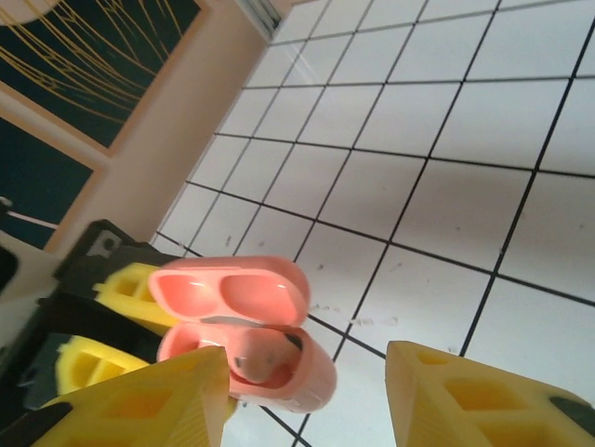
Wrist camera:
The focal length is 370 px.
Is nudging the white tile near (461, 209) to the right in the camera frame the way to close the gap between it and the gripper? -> No
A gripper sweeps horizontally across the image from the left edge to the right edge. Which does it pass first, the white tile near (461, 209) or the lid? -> The lid
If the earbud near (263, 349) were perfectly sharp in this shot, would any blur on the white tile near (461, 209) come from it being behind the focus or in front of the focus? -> Behind the focus
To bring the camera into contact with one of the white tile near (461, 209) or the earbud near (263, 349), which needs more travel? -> The white tile
